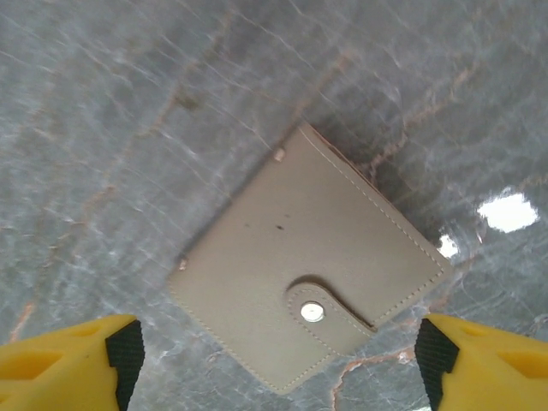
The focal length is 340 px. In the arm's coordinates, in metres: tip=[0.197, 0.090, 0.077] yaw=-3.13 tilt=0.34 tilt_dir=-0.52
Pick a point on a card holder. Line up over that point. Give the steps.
Card holder: pixel (300, 266)
Spot straight below the gripper: (313, 256)
Gap right in the image ~ -0.005 m
Gap up in the image ~ -0.005 m
Image right, in the arm's axes = (cos(yaw), sin(yaw)) = (cos(-3.13), sin(-3.13)) = (-1.000, -0.012)
Image up, in the arm's axes = (-sin(yaw), cos(yaw)) = (0.012, -1.000)
Move = gap right * image right + gap up * image up = -0.005 * (-1.000, -0.012) + (-0.005) * (0.012, -1.000) = (0.005, 0.005) m
Goal = tip + move = (0.197, 0.090) + (0.005, 0.005) = (0.202, 0.095) m
Distance to move = sqrt(0.005**2 + 0.005**2) = 0.007 m
Lined up to begin with (within 0.02 m)? 0.007 < 0.02, so yes
